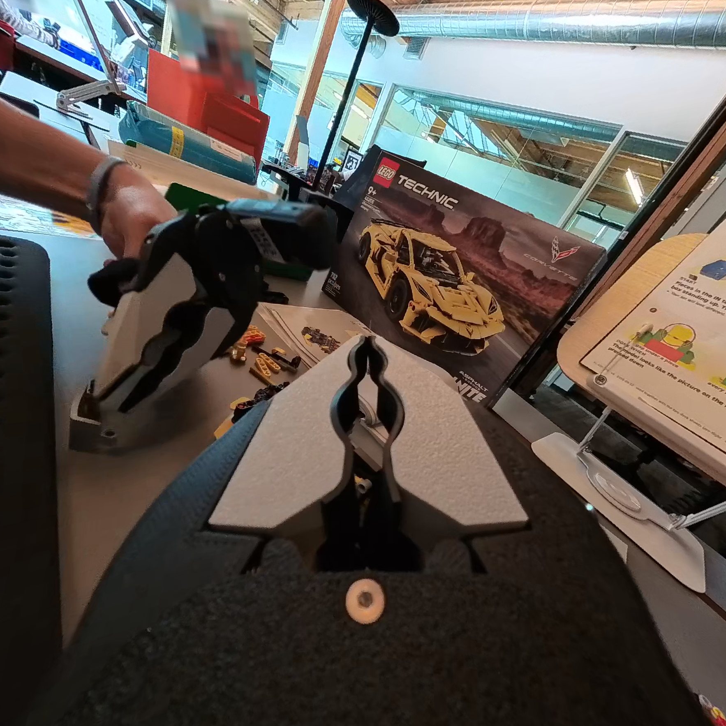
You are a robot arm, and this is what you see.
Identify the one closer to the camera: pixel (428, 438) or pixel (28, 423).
pixel (428, 438)
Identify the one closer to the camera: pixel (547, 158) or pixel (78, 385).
pixel (78, 385)
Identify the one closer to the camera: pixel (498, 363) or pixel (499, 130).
pixel (498, 363)
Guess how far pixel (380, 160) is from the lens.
It's 57.0cm away.
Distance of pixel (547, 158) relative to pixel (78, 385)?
Straight line: 511.9cm.
